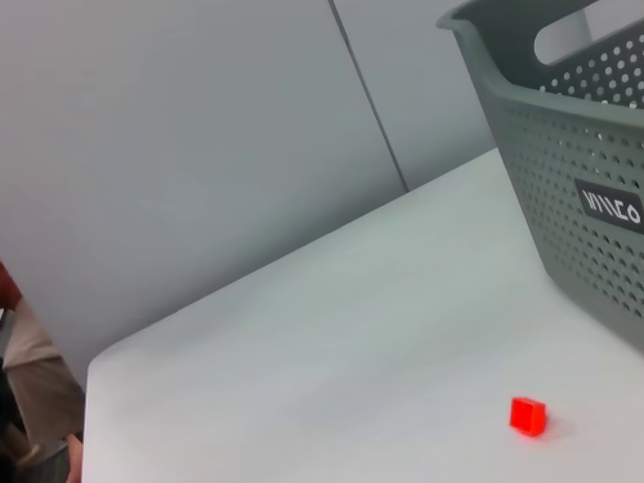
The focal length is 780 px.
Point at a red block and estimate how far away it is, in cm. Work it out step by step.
Location: (527, 415)
Edges: (528, 398), (528, 437)
Size in the image = 437 - 398 = 39 px
Real size ≈ 2.0 cm
Depth = focal length · real size / size in the image = 780 · 2.0 / 39 = 40.0 cm
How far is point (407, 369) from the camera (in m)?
0.52
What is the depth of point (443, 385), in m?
0.49
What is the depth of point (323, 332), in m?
0.62
